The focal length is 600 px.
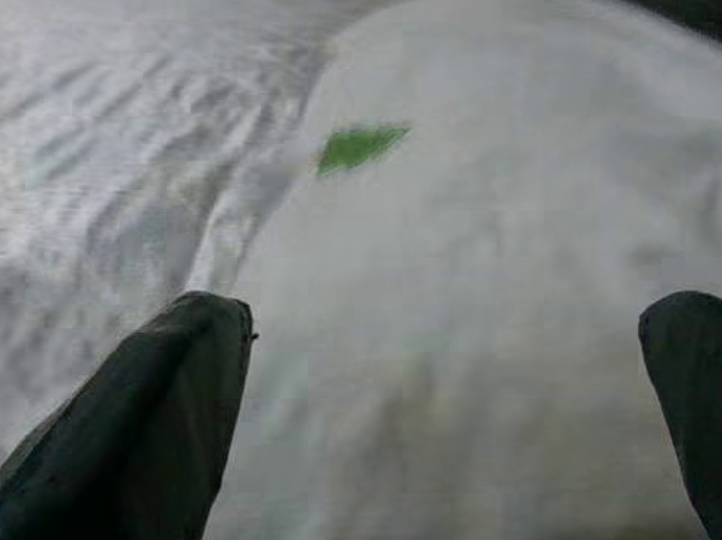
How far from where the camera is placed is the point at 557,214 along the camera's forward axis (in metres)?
0.200

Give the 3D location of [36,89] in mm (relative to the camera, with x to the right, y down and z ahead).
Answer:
(-315, -176, 607)

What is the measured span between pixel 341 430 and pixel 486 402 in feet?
0.146

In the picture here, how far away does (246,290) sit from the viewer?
222mm

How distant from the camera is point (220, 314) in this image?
91 mm

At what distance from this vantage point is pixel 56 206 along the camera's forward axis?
1.444 ft

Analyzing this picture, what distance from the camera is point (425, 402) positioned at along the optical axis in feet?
0.583

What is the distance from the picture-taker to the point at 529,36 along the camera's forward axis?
0.314 meters

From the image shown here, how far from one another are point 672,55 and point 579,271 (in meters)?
0.161

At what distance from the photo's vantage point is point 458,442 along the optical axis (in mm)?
174

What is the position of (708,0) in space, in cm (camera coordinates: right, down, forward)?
(27.4, -21.4, 45.5)

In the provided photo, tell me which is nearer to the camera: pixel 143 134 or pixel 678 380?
pixel 678 380

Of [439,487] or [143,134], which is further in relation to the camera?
[143,134]

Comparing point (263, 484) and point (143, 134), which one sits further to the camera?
point (143, 134)

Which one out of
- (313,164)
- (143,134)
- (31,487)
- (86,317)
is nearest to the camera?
(31,487)

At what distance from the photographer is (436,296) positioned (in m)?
0.191

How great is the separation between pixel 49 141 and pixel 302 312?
1.363 ft

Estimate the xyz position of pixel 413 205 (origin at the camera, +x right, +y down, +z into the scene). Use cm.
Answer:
(2.0, -2.4, 22.1)

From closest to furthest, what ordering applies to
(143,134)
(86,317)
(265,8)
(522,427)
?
(522,427)
(86,317)
(143,134)
(265,8)

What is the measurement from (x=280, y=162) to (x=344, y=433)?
395 millimetres

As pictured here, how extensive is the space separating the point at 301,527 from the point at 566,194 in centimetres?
13.9

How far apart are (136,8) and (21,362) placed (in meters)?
0.730

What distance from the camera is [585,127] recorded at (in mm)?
231
